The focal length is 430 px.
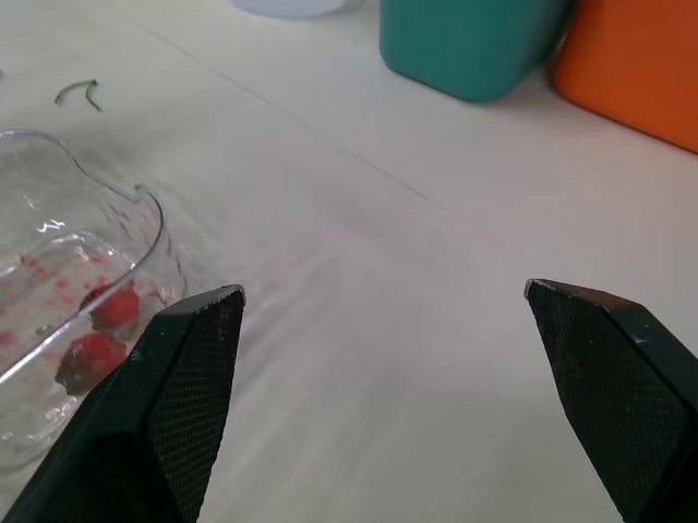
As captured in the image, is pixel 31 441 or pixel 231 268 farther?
pixel 231 268

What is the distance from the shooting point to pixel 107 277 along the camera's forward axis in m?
0.275

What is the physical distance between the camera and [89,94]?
394mm

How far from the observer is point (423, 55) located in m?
0.400

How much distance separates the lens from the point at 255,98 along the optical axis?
1.313 ft

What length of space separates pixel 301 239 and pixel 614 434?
24.4 centimetres

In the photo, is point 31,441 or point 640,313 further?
point 31,441

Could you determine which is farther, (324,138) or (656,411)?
(324,138)

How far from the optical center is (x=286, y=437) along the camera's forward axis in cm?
21.7

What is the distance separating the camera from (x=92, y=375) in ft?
0.752

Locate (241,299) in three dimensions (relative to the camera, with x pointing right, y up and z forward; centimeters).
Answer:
(-2.6, -0.8, 10.1)

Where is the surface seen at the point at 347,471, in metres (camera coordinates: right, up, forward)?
(-0.001, -0.101, 0.207)

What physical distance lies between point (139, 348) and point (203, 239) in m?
0.241

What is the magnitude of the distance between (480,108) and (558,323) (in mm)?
359

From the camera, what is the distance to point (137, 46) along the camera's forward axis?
1.478 feet

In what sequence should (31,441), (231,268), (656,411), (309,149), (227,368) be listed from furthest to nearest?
1. (309,149)
2. (231,268)
3. (31,441)
4. (227,368)
5. (656,411)

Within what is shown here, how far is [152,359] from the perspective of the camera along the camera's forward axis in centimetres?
6.3

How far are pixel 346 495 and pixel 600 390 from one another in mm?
161

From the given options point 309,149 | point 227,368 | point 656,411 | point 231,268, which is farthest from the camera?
point 309,149

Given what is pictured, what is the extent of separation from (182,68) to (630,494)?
1.573 ft

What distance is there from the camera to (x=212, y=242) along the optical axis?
29.3 centimetres

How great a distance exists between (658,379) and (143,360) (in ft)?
0.245

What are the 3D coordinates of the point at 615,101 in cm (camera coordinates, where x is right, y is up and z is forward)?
(24.0, 14.6, 38.2)
